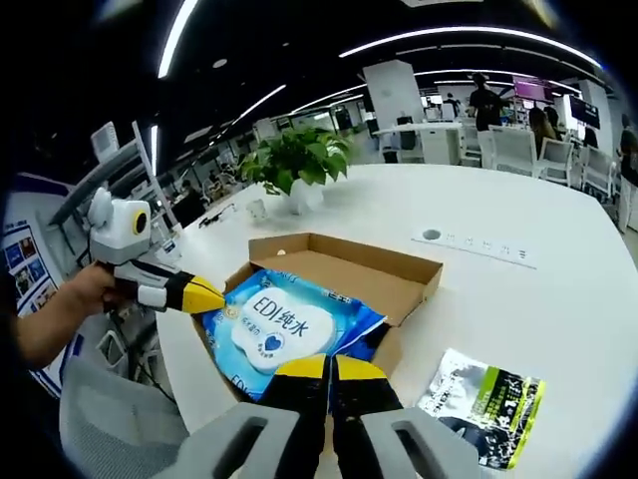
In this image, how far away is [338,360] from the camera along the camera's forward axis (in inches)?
3.88

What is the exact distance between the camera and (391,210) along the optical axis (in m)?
0.569

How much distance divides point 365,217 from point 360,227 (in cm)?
5.2

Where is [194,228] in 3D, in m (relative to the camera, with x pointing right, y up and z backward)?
(-0.895, 0.191, -1.205)

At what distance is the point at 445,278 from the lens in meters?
0.319

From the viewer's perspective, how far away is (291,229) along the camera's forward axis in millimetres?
652

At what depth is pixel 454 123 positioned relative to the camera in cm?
239.8

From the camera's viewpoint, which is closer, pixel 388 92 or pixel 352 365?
pixel 352 365

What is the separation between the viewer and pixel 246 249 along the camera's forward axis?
2.085 ft

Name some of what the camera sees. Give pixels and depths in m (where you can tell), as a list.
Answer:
- box [399,279]: 0.325 m
- green-and-black printed packet [482,404]
- pack [289,325]: 0.165 m

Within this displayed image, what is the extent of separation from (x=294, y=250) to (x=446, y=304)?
0.320 meters

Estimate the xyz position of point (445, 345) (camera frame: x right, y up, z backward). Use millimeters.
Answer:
(154, -118, -230)

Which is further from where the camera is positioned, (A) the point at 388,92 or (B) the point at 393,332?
(A) the point at 388,92

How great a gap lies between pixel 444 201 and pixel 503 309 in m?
0.390

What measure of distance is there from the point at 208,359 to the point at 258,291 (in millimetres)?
239

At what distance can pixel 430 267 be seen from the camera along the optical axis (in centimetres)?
29.9

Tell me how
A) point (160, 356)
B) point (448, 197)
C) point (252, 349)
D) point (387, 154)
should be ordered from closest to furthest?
point (252, 349)
point (448, 197)
point (160, 356)
point (387, 154)

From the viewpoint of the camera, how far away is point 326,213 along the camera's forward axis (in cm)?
67.3
